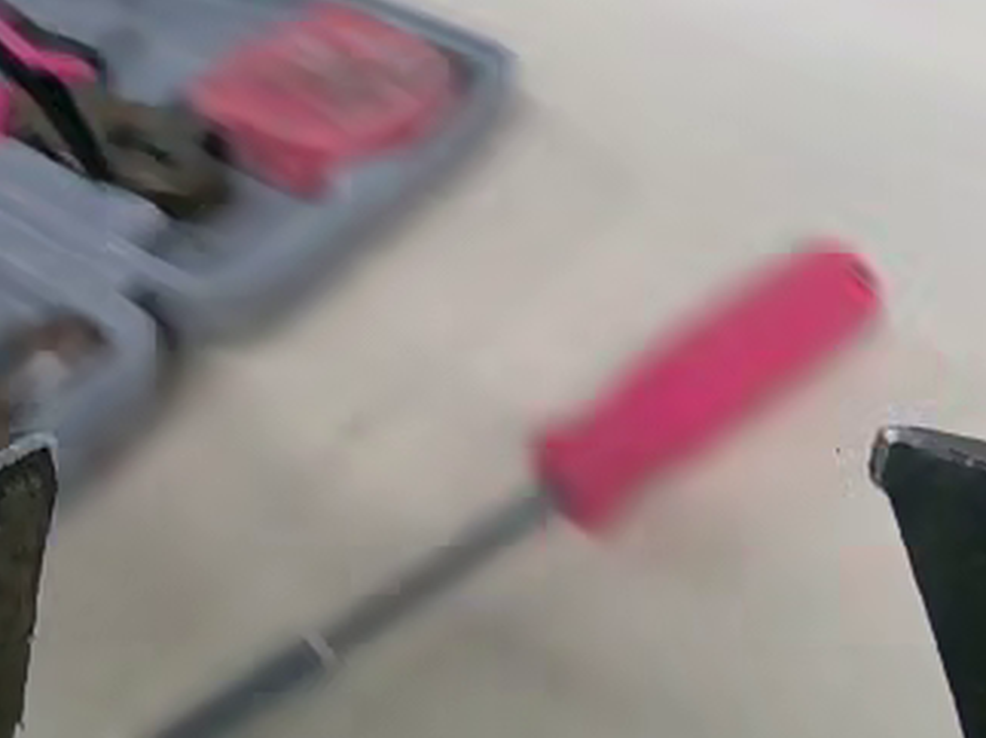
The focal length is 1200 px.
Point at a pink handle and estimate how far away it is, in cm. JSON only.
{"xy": [783, 324], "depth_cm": 23.6}
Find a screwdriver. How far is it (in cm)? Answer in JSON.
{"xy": [706, 376], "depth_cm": 22.7}
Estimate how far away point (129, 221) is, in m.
0.251
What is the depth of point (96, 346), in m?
0.225
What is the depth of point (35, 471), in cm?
9.8
